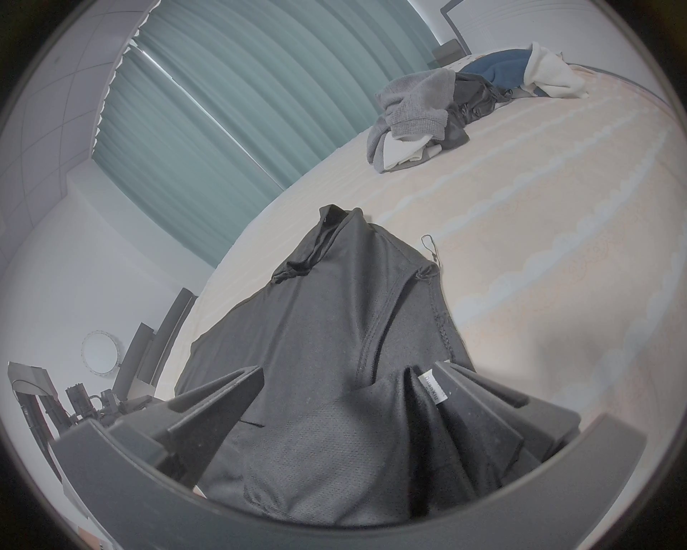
Give me the range from the camera to the point at (341,376). (in centimetres)
Answer: 12.7 cm
Give me the range from the camera to the point at (318,260). (in centimetres)
Answer: 25.4 cm
Give me the range from the camera to the point at (408,219). (in centimetres)
Answer: 19.4 cm
Give me the range from the camera to the point at (305,180). (in centimetres)
Answer: 91.9 cm
Give me the range from the camera to the point at (401,246). (in centimetres)
Answer: 16.4 cm
Give me the range from the camera to the point at (191,190). (in centimetres)
Answer: 140.0 cm
Find the distance between the point at (247,347) and the camera. (in centimetres)
Answer: 23.8 cm
